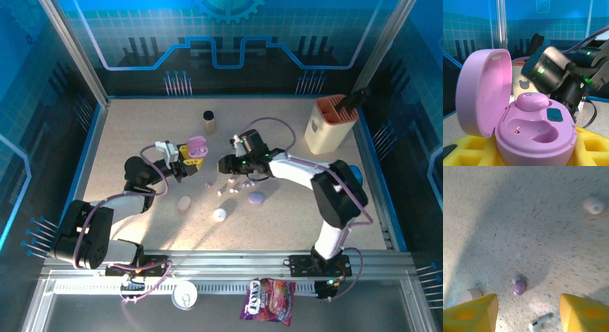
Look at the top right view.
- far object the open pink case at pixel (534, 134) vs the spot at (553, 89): The spot at (553, 89).
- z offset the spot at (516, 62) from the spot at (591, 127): 12.4 centimetres.
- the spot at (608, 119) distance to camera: 50.9 centimetres.
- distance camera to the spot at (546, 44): 77.0 centimetres.
